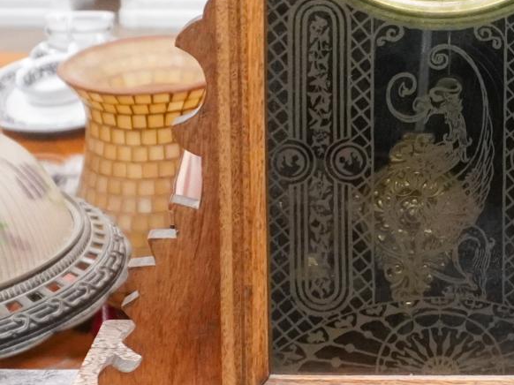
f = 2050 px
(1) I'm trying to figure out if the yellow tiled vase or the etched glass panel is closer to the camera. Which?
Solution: the etched glass panel
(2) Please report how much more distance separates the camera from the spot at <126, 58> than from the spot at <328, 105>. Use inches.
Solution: 12 inches
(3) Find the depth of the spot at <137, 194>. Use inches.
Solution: 46 inches
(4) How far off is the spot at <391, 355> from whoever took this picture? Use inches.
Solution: 37 inches
